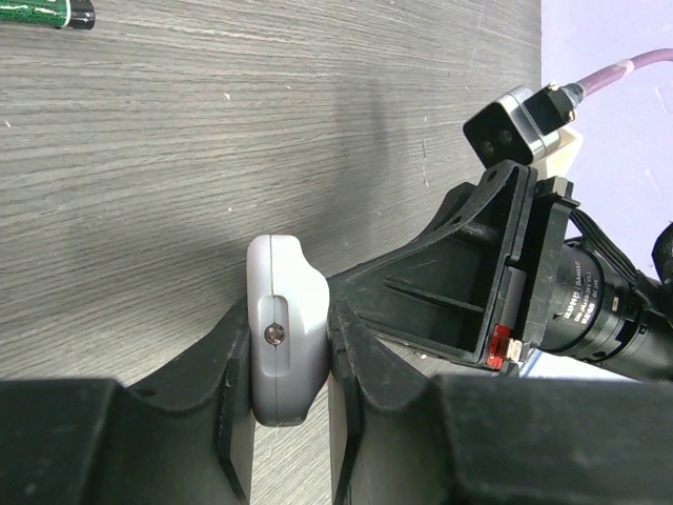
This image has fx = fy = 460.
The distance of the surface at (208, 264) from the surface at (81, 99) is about 8.5 cm.
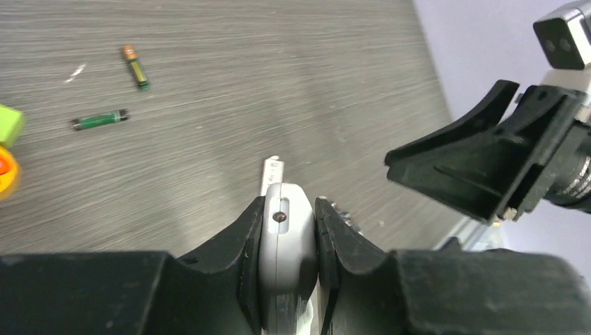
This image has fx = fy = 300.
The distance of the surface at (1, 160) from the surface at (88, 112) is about 7.7 cm.
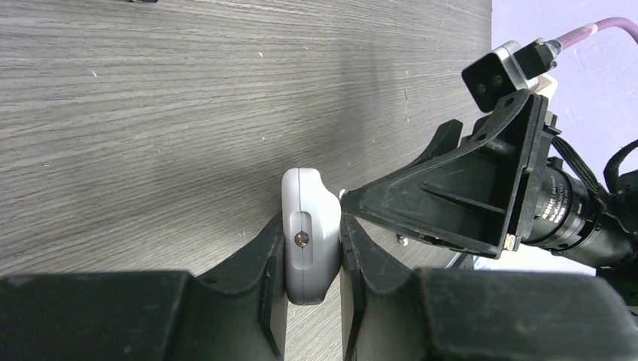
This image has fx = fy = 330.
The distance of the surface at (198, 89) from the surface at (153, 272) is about 16.1 cm.
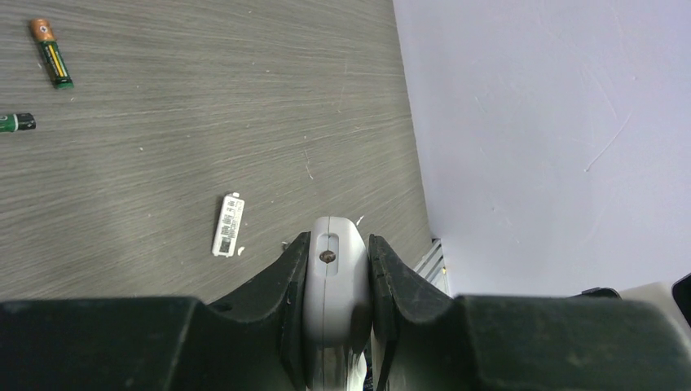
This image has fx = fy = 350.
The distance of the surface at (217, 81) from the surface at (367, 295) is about 30.8 cm.
